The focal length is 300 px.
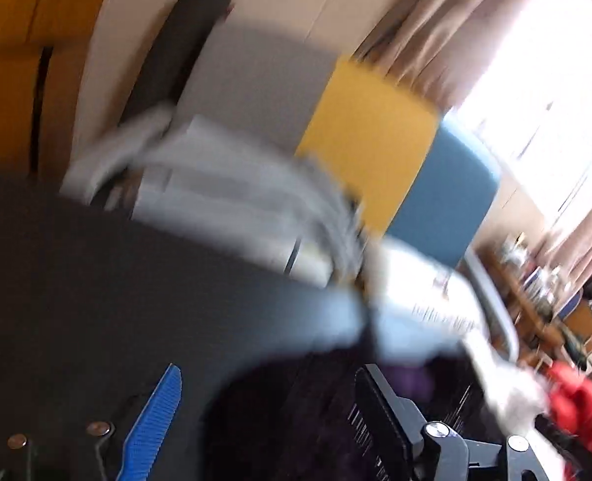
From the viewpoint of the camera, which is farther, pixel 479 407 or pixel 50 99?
pixel 50 99

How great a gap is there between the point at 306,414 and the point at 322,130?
77.0 centimetres

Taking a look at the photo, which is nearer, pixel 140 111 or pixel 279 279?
pixel 279 279

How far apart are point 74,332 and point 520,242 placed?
1.801 metres

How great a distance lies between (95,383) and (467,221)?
1207 millimetres

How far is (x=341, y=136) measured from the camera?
85.9cm

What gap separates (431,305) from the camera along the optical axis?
0.780m

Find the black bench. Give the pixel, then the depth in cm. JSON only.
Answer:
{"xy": [20, 285], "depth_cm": 21.6}

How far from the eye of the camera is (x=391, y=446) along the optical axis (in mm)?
73

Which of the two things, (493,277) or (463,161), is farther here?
(493,277)

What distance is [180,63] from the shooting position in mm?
767

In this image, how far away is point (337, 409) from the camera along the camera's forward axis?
0.910 ft

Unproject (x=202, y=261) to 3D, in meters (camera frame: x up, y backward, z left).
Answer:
(-0.025, -0.369, 0.118)

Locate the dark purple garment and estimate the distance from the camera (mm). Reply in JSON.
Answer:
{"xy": [293, 458], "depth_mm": 215}

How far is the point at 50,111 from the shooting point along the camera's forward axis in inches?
28.07

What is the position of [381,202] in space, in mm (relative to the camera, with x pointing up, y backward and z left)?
(128, -957, -277)

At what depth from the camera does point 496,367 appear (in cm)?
49.3

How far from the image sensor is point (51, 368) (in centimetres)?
17.9

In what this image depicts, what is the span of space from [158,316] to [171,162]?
0.435 metres
